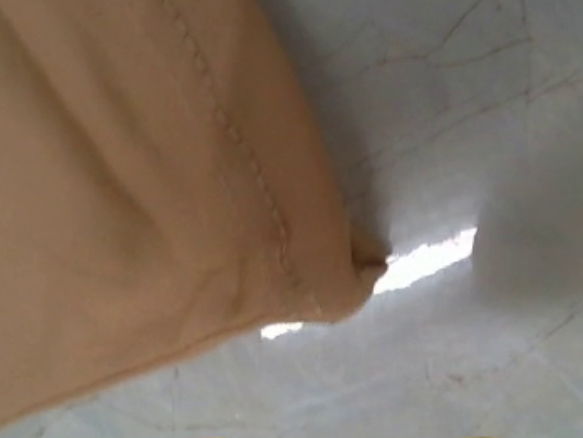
The camera sees the spot at (463, 232) at a depth of ten centimetres.
The camera sees the spot at (464, 260) at a depth of ten centimetres.
The camera sees the spot at (448, 227) at a depth of ten centimetres.
The camera sees the spot at (525, 326) at a depth of eleven centimetres.
The camera sees the spot at (345, 46) at a depth of nine centimetres.
The camera sees the spot at (389, 188) at a depth of ten centimetres.
